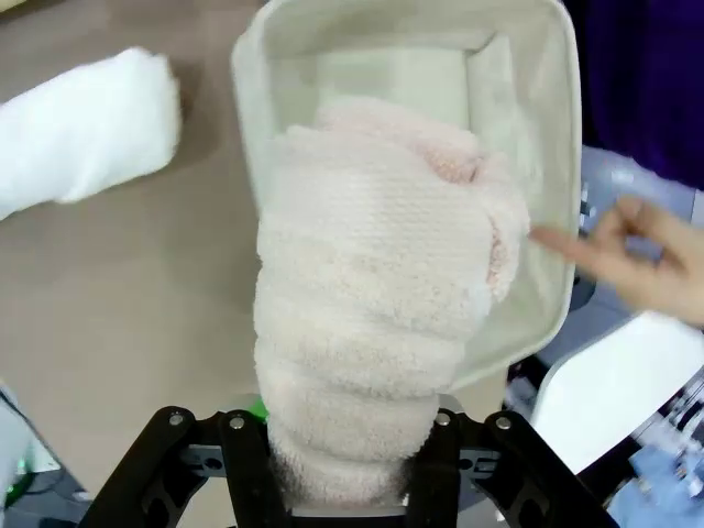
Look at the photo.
Estimate the camera's range to the surface at 550,405.
=> 0.618 metres
From the camera, how far is the pink towel near 380,298?
=> 0.077 metres
Tell me which of the surface at 299,175 and the surface at 502,365 is more distant from the lens.
=> The surface at 502,365
What distance is the surface at 534,119 from the camera at?
=> 0.284 metres
What depth would a depth sensor at the camera report for the surface at 78,459?
=> 0.343 metres
